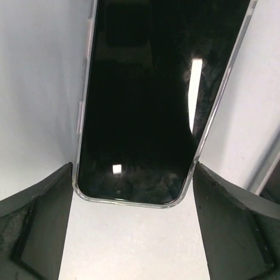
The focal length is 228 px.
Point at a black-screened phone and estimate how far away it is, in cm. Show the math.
Position in the image: (146, 99)
Edge pixels: (87, 89), (212, 105)
Size in the image = √((212 - 87)² + (105 - 89)²) = 126 px
Real size ≈ 6.9 cm
Depth = focal length × real size / size in the image = 228 × 6.9 / 126 = 12.5 cm
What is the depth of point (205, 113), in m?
0.13
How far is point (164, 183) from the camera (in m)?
0.14
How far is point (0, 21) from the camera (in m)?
0.12
